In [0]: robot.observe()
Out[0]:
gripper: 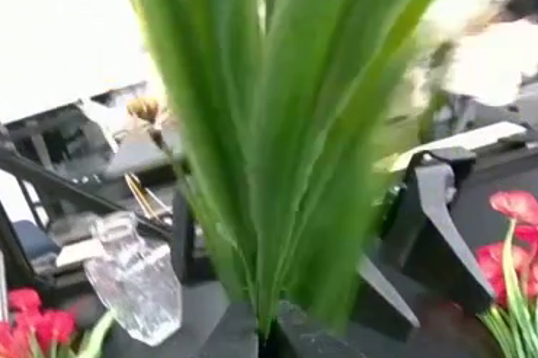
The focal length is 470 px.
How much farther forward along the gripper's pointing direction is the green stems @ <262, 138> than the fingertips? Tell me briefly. Estimated 0.9 centimeters.
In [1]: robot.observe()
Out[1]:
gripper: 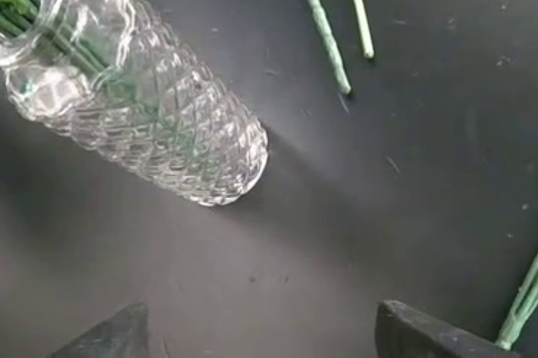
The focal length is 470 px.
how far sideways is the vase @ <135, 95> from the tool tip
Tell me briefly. Around 3.9 centimeters to the left.
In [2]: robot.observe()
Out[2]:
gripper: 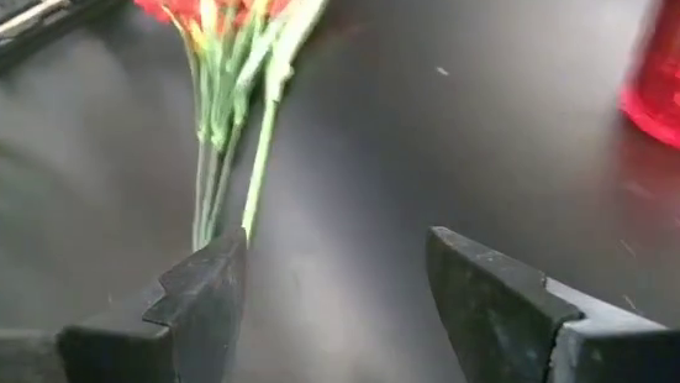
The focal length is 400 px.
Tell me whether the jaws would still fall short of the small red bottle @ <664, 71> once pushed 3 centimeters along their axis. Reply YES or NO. YES.
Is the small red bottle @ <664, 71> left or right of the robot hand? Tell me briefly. right
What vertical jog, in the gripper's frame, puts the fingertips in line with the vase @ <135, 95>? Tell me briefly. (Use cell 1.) 4.6 centimeters up relative to the gripper axis.
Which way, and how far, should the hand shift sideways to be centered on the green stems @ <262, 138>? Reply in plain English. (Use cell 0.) 0.3 centimeters to the left to line up with the green stems @ <262, 138>.
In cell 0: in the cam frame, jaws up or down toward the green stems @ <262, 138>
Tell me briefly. Camera frame says up.
